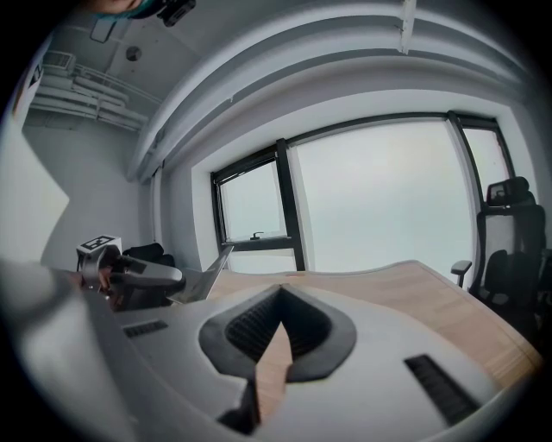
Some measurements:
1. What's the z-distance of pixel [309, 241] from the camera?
1.062 m.
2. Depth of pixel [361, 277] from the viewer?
I'd estimate 0.530 m.
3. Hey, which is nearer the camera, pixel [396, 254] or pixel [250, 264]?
Pixel [396, 254] is the nearer one.
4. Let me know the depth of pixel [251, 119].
It's about 0.872 m away.
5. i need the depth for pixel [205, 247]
Depth: 1.231 m.
